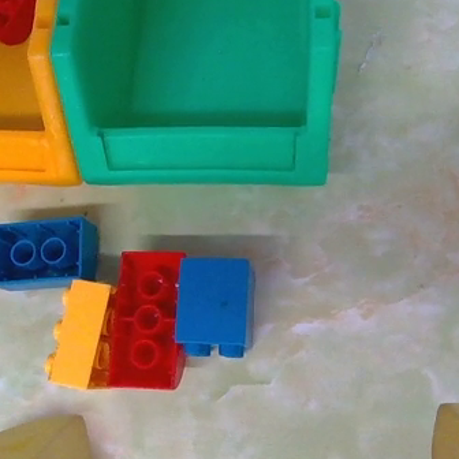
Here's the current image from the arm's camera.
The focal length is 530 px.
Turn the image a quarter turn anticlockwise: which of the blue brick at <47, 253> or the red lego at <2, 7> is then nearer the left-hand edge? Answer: The red lego
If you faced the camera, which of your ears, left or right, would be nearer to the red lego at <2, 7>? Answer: Right
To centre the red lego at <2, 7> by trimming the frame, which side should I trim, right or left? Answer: Right
